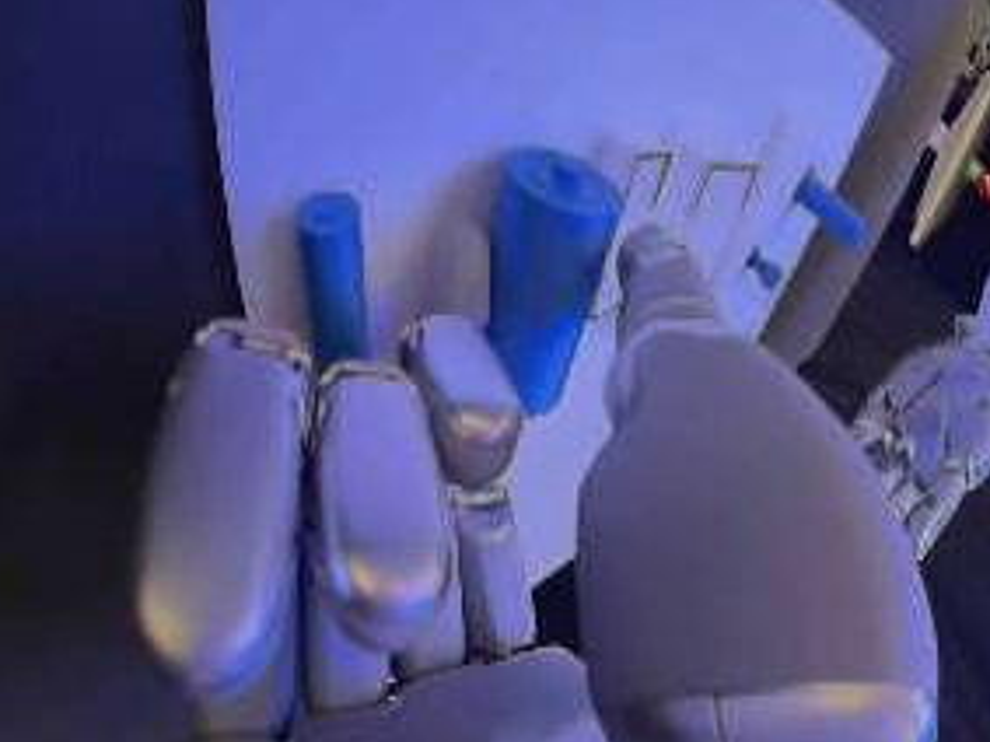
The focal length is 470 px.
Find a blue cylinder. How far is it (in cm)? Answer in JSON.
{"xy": [554, 211], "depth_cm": 11.1}
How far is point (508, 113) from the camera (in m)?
0.116
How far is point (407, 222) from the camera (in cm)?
11.7
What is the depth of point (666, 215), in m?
0.163
